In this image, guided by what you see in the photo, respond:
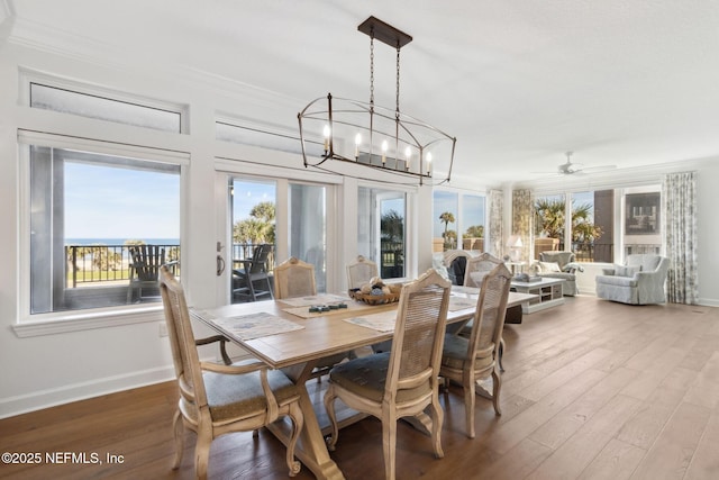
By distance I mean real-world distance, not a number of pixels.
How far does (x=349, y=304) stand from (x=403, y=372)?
894mm

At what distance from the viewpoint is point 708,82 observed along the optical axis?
3.16 metres

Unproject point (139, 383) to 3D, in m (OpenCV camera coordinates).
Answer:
(-1.80, 1.18, 2.86)

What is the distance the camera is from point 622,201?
7.37 meters

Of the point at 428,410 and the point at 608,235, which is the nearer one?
the point at 428,410

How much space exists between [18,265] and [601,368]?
4.84 metres

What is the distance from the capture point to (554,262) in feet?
25.0

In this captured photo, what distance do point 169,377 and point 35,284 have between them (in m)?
1.21

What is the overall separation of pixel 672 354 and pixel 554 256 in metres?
4.23

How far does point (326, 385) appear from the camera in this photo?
2840mm

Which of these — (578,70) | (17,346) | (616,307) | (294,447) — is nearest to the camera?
(294,447)

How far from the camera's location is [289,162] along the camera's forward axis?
3721 millimetres

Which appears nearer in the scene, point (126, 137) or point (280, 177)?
point (126, 137)

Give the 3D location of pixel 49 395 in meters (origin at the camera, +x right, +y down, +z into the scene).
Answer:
(-2.24, 1.12, 2.53)

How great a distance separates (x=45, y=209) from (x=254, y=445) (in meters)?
2.33

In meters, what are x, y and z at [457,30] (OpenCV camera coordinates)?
(0.67, -1.43, 2.39)

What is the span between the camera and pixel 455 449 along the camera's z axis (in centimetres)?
202

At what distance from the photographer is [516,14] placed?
220 centimetres

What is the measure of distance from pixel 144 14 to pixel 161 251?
182 cm

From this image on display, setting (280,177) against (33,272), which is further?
(280,177)

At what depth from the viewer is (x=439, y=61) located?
2.82 meters

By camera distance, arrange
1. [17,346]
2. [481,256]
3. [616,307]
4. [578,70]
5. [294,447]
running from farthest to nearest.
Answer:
1. [616,307]
2. [481,256]
3. [578,70]
4. [17,346]
5. [294,447]

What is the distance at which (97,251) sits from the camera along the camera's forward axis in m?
2.87
